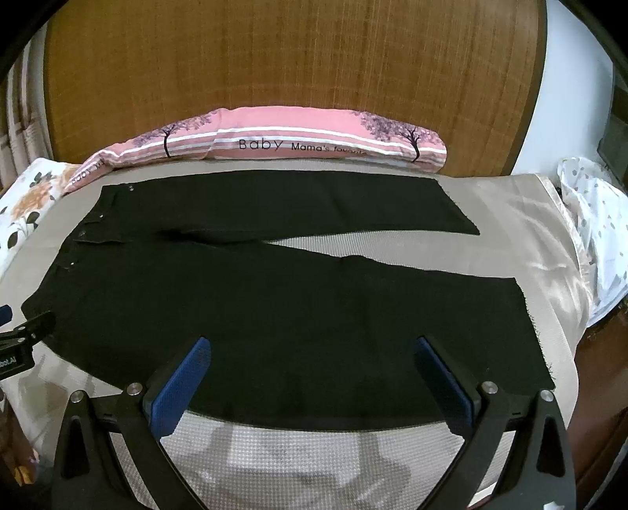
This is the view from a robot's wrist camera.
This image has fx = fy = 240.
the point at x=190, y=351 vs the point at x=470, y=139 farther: the point at x=470, y=139
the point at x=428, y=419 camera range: 17 centimetres
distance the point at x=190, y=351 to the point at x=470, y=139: 82 centimetres
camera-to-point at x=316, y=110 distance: 48 centimetres
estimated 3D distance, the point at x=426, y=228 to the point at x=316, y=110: 36 centimetres
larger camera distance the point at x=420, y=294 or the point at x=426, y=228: the point at x=426, y=228
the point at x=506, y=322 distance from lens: 24 centimetres
